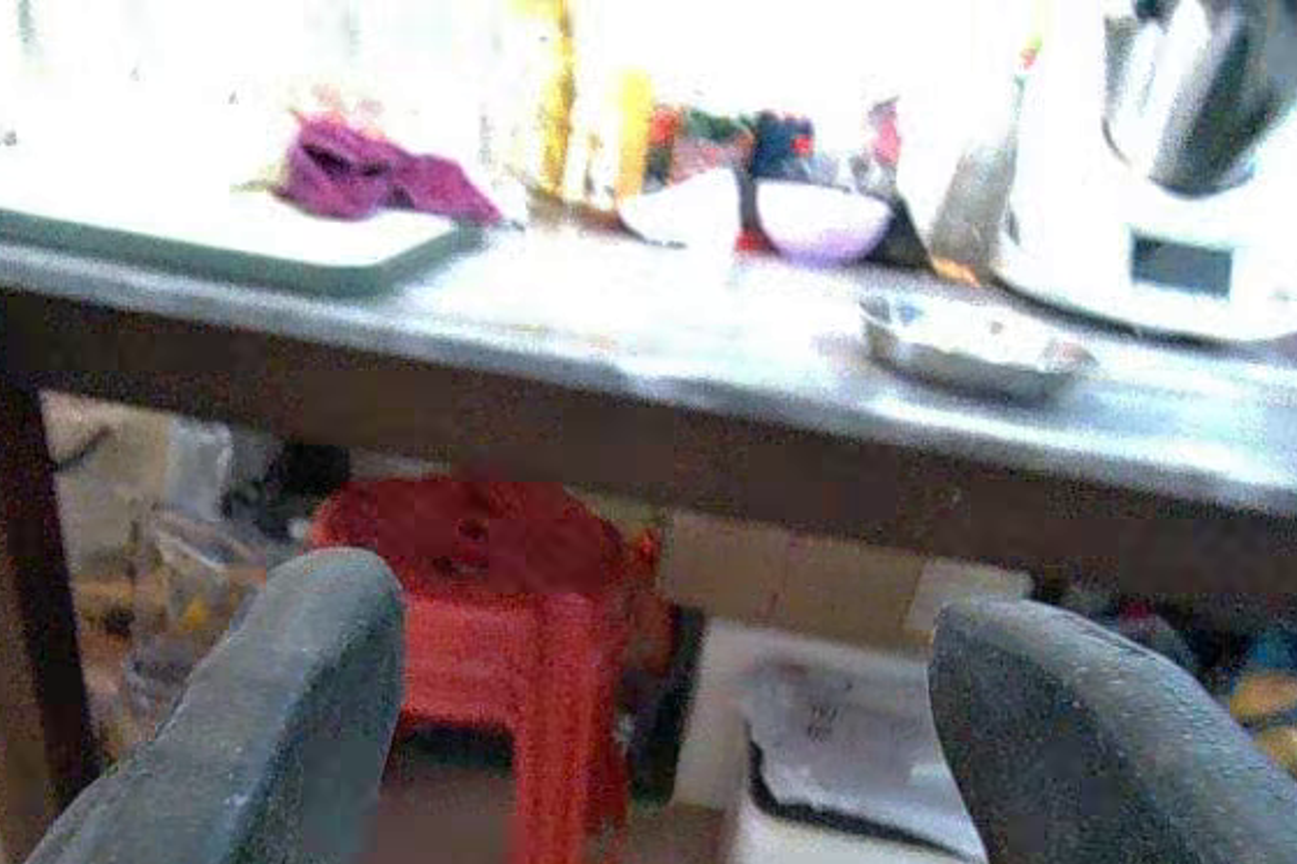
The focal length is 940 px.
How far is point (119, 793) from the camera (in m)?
0.062
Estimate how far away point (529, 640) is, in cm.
77.3
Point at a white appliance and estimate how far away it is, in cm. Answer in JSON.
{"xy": [1173, 198], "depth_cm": 87.6}
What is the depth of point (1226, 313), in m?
0.845
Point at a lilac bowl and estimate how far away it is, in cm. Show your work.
Location: (818, 225)
Edges: (757, 215), (881, 236)
Span in pixels = √((881 - 757)² + (236 - 215)²) = 126 px
Actual span ≈ 12.8 cm
Distance from the camera = focal length · actual span / span in pixels = 940 · 12.8 / 126 = 95.5 cm
